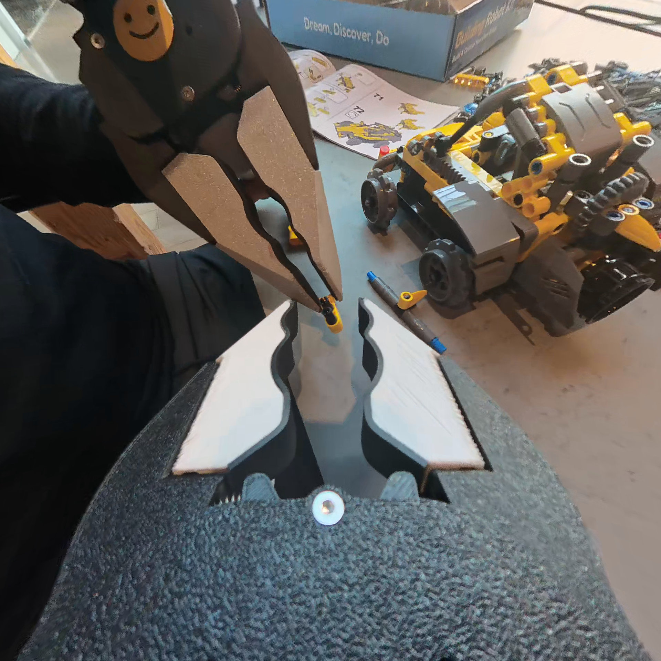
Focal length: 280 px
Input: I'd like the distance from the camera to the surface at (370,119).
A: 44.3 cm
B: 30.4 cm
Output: B
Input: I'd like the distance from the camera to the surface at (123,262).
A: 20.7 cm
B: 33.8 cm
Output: B
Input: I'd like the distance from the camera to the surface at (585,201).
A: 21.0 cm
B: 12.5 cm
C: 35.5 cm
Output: B
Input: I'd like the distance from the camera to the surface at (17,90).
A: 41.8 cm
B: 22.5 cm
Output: B
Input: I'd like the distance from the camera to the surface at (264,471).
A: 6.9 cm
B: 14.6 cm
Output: A
